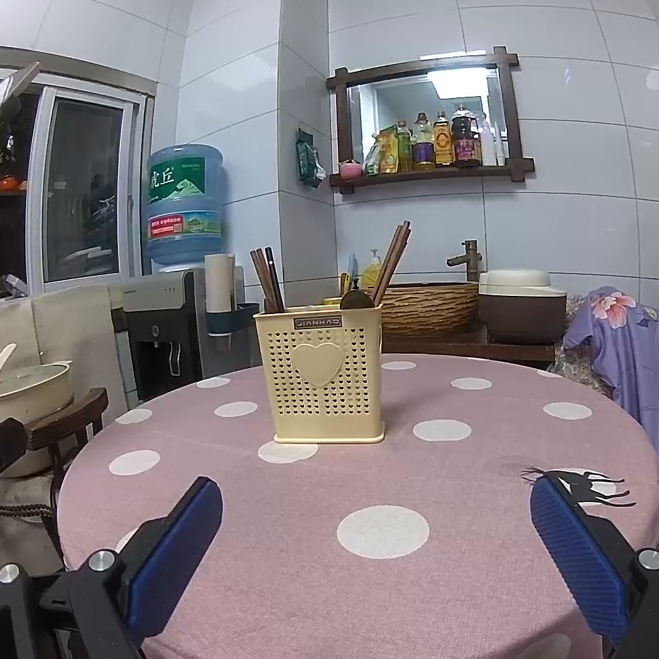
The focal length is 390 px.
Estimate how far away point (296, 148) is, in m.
1.166
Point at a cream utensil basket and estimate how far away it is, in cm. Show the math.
Location: (320, 355)
Edge pixels: (265, 376), (380, 373)
Size in the image = sqrt((380 - 265)**2 + (376 - 373)**2) = 115 px
Physical size ~ 13.2 cm
Depth = focal length * physical size / size in the image = 390 * 13.2 / 115 = 44.8 cm
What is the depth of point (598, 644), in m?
0.175
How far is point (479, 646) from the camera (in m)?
0.167
